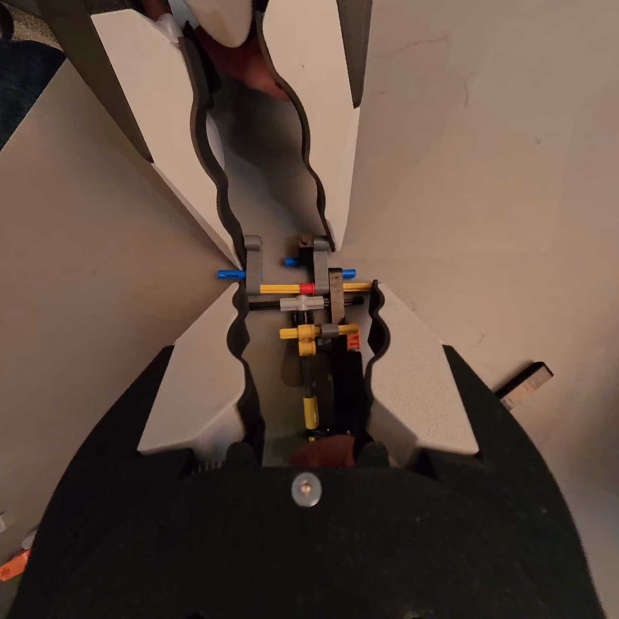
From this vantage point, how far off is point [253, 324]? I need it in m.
Point [253, 324] sits about 0.153 metres away.
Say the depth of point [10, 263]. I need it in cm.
Estimated at 15.5 centimetres.
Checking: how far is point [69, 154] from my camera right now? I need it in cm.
Roughly 16.0 centimetres from the viewpoint.
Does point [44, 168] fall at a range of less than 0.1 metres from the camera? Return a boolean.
False
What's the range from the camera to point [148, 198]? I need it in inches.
6.2 inches from the camera.
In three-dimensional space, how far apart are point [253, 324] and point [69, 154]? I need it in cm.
Roughly 15.5 centimetres in a straight line.
